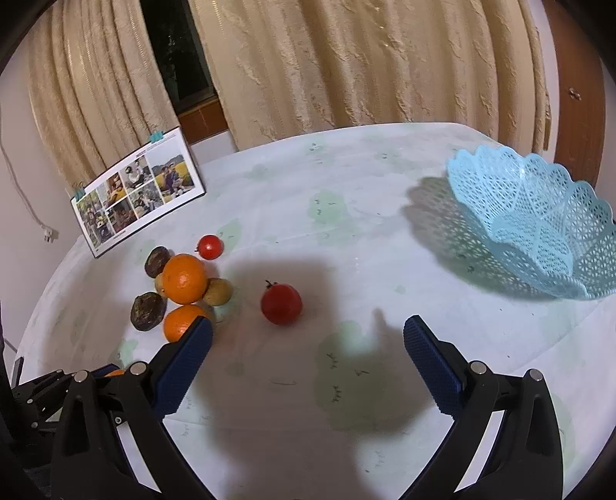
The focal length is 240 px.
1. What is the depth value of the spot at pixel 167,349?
I'd say 75 millimeters.
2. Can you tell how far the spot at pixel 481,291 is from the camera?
The camera is 136 millimeters from the spot at pixel 481,291.
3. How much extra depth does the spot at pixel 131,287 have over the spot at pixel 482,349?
By about 135 millimeters.
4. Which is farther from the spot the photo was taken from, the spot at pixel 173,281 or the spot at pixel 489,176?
The spot at pixel 489,176.
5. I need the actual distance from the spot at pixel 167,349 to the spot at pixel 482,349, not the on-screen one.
Looks like 169 millimeters.
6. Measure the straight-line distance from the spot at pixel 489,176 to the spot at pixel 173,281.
Roughly 317 millimeters in a straight line.
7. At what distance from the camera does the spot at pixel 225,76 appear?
482 millimeters.
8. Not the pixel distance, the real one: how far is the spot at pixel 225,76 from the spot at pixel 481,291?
roughly 701 millimeters
